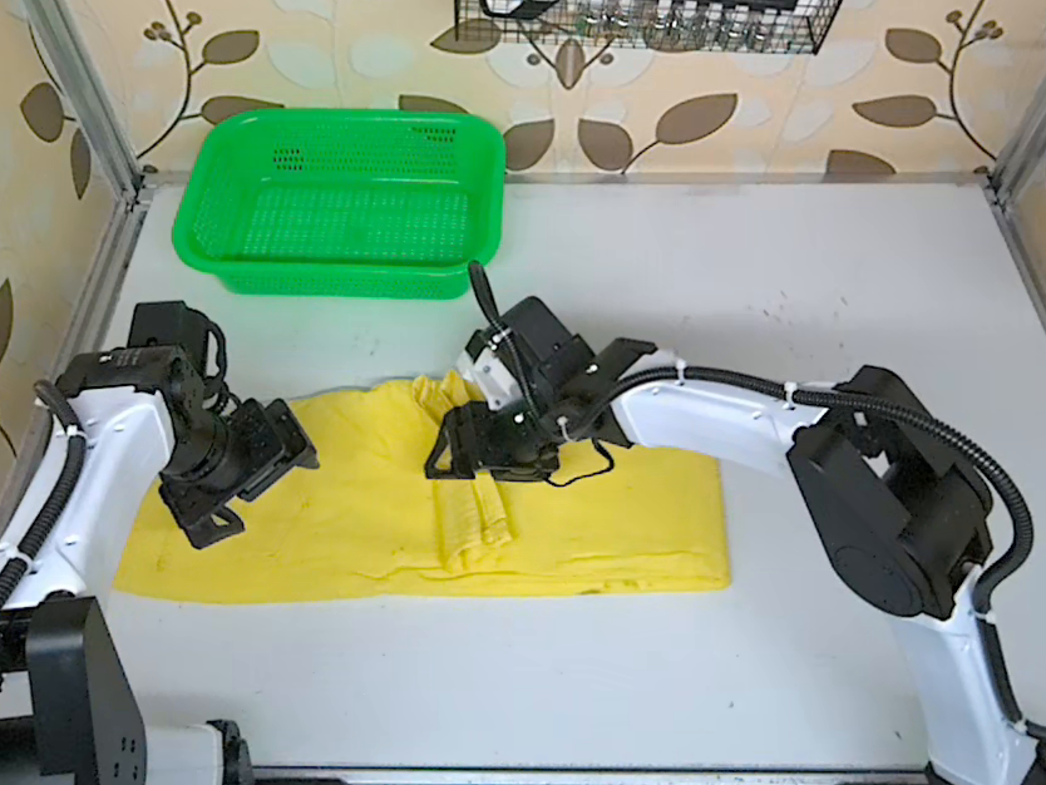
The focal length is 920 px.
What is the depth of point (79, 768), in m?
0.42
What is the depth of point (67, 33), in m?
1.07
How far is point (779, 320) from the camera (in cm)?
109.3
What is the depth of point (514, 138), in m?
1.21
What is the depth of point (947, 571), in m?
0.56
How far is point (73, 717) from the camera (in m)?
0.42
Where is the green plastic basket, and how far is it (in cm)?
(282, 201), 120.5 cm
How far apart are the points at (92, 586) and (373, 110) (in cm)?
80.7
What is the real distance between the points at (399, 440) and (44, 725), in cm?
56.0
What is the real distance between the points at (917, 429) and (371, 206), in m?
0.79
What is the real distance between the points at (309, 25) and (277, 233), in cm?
26.3
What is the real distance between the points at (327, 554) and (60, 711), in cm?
48.1
